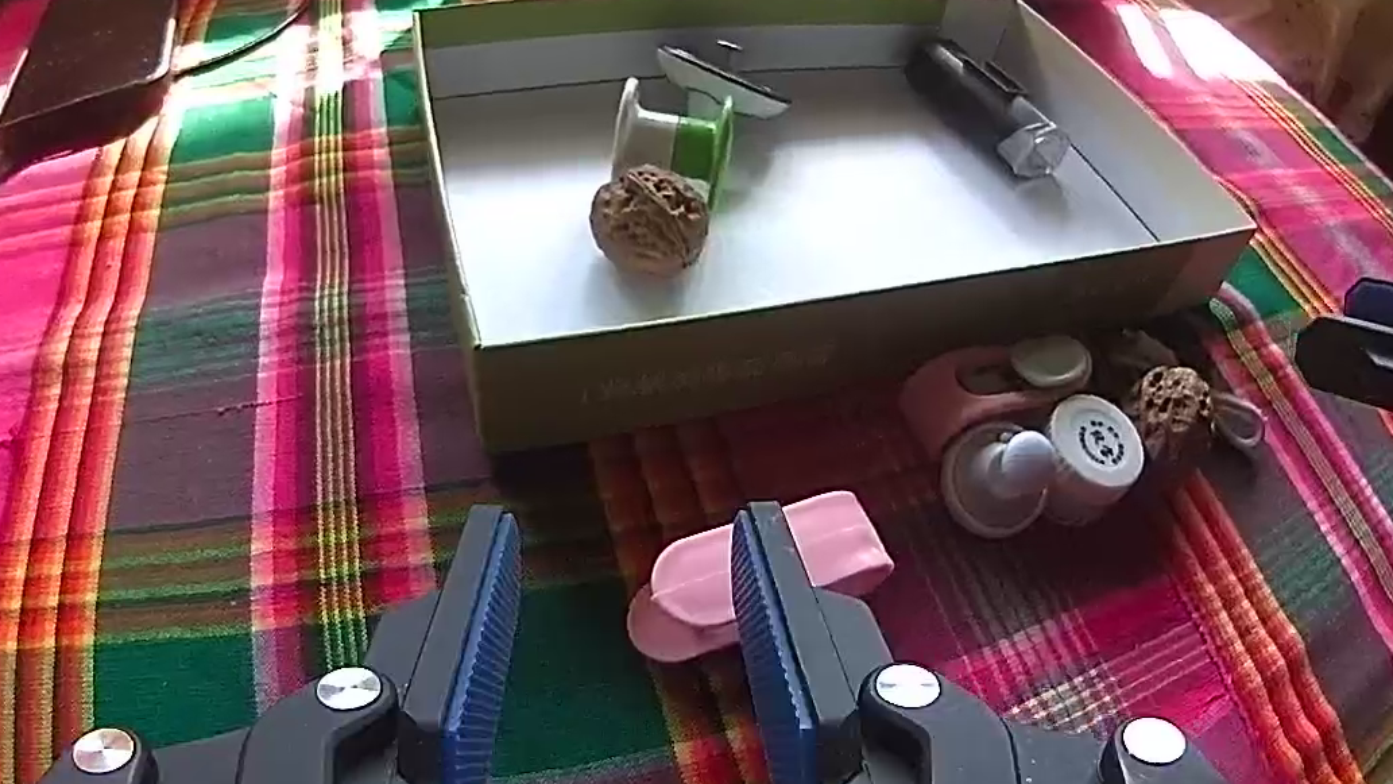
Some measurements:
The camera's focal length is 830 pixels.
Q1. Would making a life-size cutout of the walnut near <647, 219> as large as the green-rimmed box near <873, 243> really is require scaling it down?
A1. no

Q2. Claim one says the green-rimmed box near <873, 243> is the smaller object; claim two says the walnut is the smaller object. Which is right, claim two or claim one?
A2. claim two

